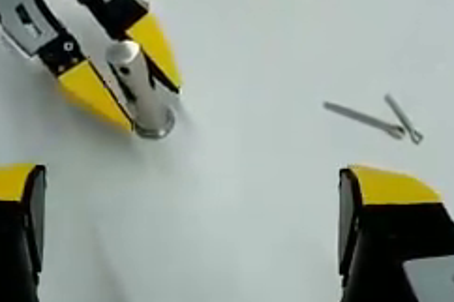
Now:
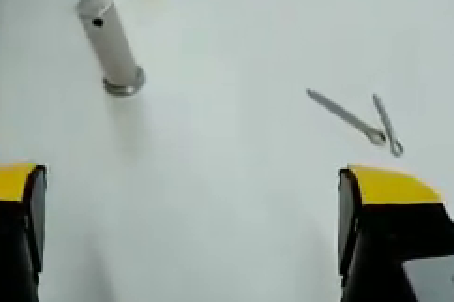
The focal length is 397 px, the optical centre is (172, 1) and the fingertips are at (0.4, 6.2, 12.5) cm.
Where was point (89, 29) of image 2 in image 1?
[118, 76]
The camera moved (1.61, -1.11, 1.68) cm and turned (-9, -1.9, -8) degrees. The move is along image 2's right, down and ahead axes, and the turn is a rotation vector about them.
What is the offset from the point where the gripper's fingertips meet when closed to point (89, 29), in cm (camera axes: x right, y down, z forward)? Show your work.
Same point in image 1: (118, 76)
Lens distortion: small
With the camera's turn undone = (118, 76) rotated by (9, 1.9, 8) degrees = (127, 6)
Parallax in x = 127 − 89 = 38 px
Pixels from centre = 127 − 172 = -45 px
Depth = (focal length × move right − pixels from centre × move ahead) / parallax = (397 × 1.61 − (-45) × 1.68) / 38 = (639.17 − (-75.6)) / 38 = 714.77 / 38 = 18.8 cm
Right of the camera = (x − centre x) × depth / focal length = (89 − 172) × 18.8 / 397 = -3.9 cm
Down from the camera = (y − centre y) × depth / focal length = (29 − 1) × 18.8 / 397 = 1.3 cm
From the fingertips = (right, down, depth) − fingertips = (-3.9, 1.3, 18.8) − (0.4, 6.2, 12.5) = (-4.3, -4.9, 6.3) cm
Is that point where the fingertips would close? no
